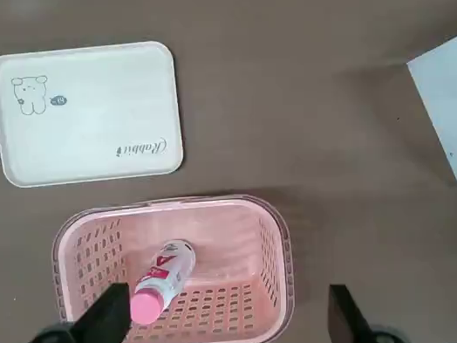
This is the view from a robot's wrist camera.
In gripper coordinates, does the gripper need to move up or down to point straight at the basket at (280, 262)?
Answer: Shift down.
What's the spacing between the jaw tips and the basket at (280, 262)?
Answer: Close to 27.9 centimeters.
